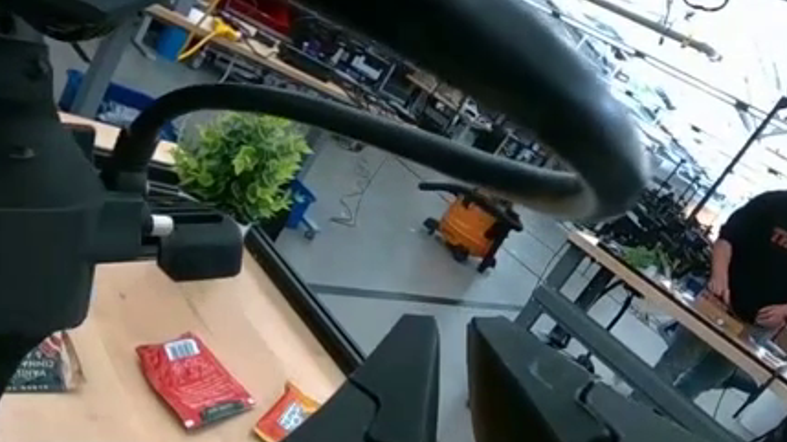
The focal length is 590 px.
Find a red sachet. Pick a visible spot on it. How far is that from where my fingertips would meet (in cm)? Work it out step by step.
Where the fingertips would meet: at (451, 326), depth ≈ 10.9 cm
Red sachet: at (200, 391), depth ≈ 40.3 cm
Forward = object depth - fingertip depth = 40.3 - 10.9 = 29.4 cm
Right of the fingertips ≈ -14.3 cm
Down from the fingertips ≈ 9.5 cm
Distance = √(forward² + right² + down²) = √(29.4² + (-14.3)² + 9.5²) = 34.0 cm
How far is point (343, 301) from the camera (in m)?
2.665
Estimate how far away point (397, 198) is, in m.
4.582
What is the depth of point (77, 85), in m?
2.532
